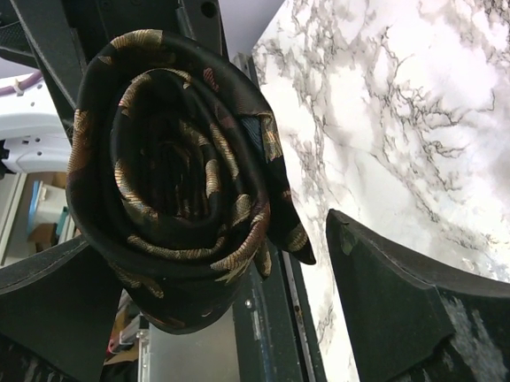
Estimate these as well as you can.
In this image, how far are the gripper's fingertips from the fabric @ <179, 189>, in centimetres? Answer: about 3.9 cm
